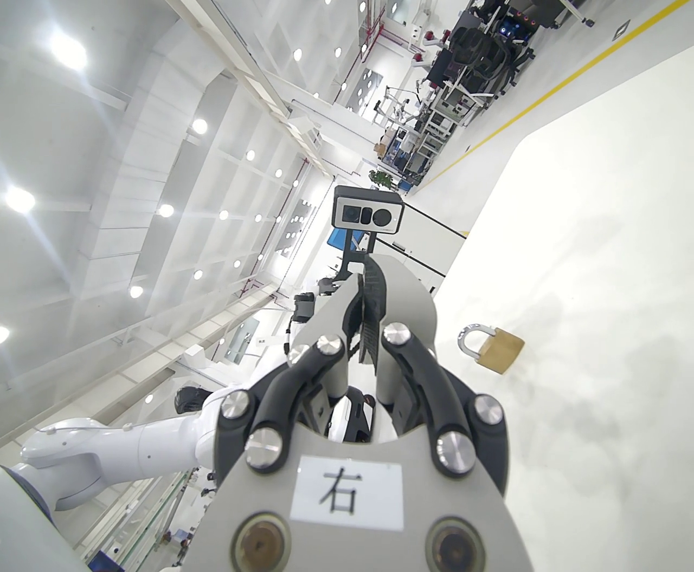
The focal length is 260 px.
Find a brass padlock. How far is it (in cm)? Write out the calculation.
Position in the image: (500, 350)
Edges: (479, 364), (497, 328)
Span in the image = √((497 − 479)² + (364 − 328)²) = 40 px
Actual span ≈ 4.3 cm
Depth = focal length × actual span / span in the image = 260 × 4.3 / 40 = 27.9 cm
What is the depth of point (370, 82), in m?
6.004
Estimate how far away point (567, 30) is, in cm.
239.4
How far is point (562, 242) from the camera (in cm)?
28.0
